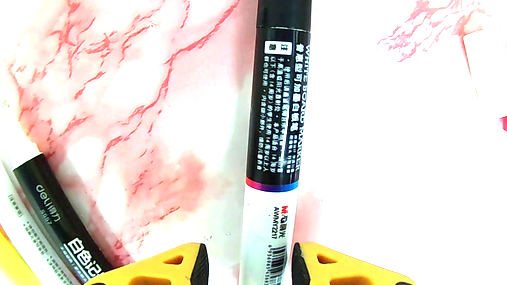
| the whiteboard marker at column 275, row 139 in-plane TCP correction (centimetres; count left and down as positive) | [-1.2, -3.5] |
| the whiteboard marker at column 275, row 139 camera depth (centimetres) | 8.3 |
